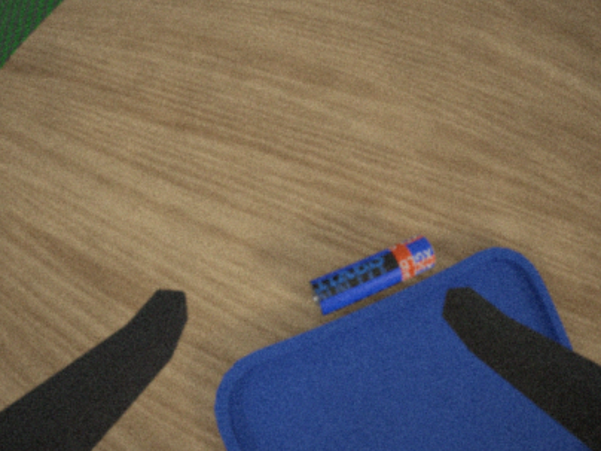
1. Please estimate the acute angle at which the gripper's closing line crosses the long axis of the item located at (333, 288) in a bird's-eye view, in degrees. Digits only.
21
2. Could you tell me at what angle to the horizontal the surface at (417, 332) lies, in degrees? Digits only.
0
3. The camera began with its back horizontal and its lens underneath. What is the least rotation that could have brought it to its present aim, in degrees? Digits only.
20
